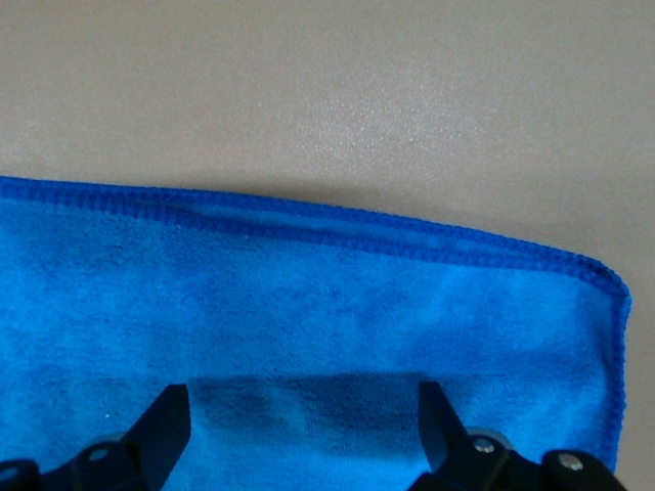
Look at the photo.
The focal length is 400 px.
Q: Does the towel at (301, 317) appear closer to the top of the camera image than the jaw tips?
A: yes
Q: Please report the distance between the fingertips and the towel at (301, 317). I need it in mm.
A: 38 mm
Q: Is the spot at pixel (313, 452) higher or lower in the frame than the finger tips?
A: lower
